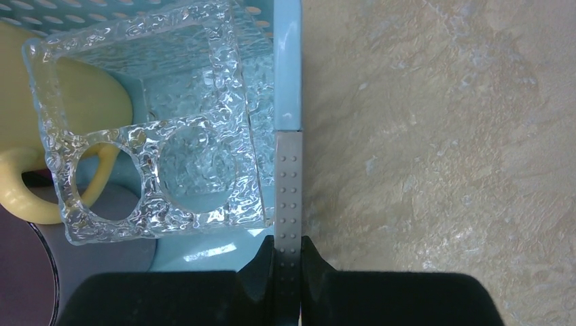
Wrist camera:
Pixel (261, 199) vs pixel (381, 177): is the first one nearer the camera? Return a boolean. True
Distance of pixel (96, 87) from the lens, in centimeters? That's 17.3 centimeters.
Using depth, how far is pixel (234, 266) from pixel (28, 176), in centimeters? Looks like 13.5 centimeters.
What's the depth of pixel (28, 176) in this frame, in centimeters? Around 14.6 centimeters.
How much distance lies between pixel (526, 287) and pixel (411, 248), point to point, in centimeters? I get 7.3 centimeters.
